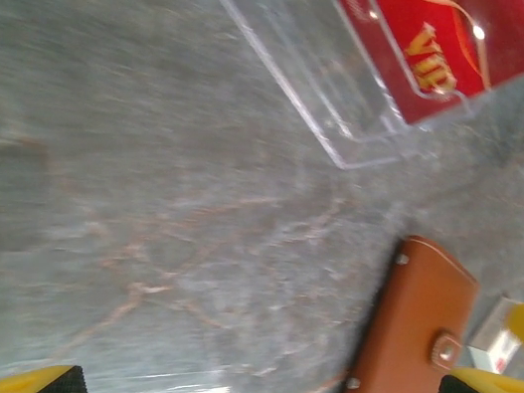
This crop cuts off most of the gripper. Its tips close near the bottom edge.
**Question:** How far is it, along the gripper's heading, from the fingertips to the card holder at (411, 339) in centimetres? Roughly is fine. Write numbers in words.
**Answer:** Eleven centimetres

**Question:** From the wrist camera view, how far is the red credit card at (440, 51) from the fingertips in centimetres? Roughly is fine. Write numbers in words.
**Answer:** Fifteen centimetres

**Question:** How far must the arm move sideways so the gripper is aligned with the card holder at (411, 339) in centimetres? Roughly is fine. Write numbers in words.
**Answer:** Right: eight centimetres

